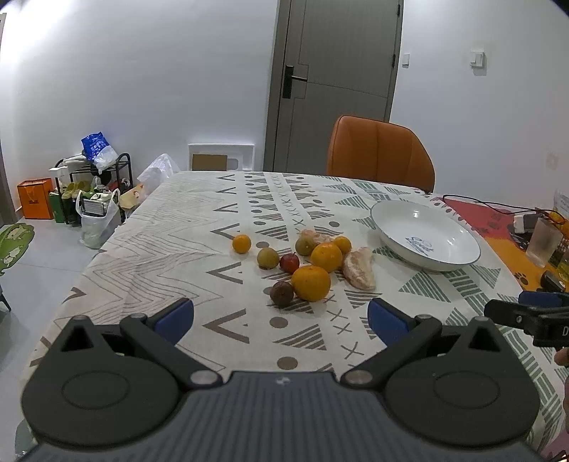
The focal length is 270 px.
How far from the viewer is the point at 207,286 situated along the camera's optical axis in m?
0.29

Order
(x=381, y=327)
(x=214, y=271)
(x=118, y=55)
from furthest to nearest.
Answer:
(x=118, y=55) > (x=214, y=271) > (x=381, y=327)

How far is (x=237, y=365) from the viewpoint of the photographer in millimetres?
208

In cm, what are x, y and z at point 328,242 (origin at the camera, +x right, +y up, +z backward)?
(5.9, -0.7, -33.8)

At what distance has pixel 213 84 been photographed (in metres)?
1.50

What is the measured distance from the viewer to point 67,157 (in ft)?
5.04

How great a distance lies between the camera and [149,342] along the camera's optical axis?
0.07m

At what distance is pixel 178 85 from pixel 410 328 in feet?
6.21

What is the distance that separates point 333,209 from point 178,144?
1.56 m

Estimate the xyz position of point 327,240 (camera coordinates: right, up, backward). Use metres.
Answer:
(0.064, -0.005, -0.367)

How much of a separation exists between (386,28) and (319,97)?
793 mm

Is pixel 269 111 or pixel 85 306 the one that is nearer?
pixel 85 306

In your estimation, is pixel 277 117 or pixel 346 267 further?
pixel 277 117

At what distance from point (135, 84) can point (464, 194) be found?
212.6 cm

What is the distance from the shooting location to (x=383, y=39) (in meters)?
1.41

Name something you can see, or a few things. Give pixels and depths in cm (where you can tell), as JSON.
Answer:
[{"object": "dark brown fruit", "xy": [281, 293], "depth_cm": 27.1}, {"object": "shoe rack", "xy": [96, 181], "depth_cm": 152.5}, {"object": "glass", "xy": [542, 241]}, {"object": "peeled pomelo segment", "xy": [359, 267], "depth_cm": 32.2}, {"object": "empty white bowl", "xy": [458, 261]}, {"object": "small red fruit", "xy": [289, 262], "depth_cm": 32.3}]

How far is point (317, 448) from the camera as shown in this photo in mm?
38

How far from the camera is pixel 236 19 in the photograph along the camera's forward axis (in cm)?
127.4
